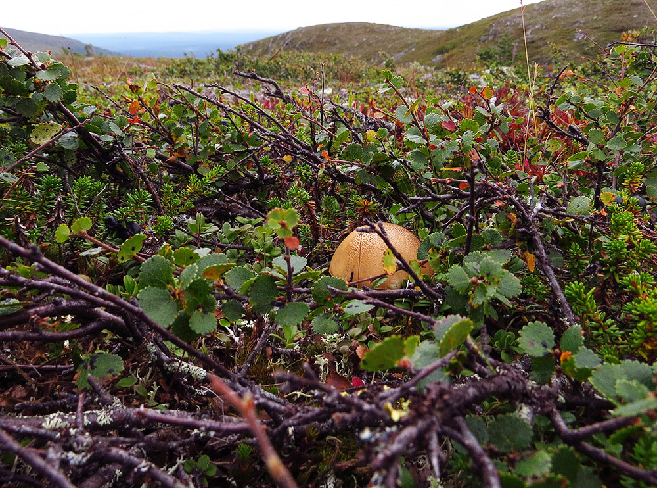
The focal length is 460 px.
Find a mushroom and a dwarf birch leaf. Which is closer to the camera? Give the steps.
Mushroom: pixel (370, 256), depth ~ 25.9 cm
Dwarf birch leaf: pixel (100, 367), depth ~ 17.8 cm
Compare the depths: 17.8 < 25.9
Closer to the camera: dwarf birch leaf
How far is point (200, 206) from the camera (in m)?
0.353
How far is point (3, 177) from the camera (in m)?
0.255
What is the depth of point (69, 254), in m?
0.273
